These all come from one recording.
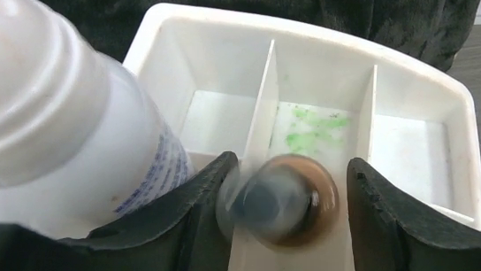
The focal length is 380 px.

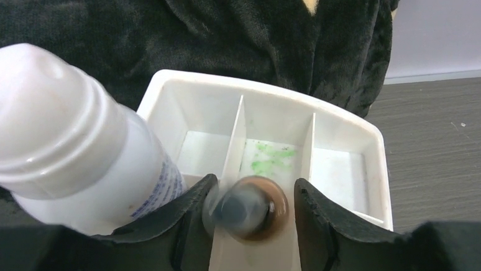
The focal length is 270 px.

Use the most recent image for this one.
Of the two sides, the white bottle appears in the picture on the left.
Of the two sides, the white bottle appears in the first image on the left.
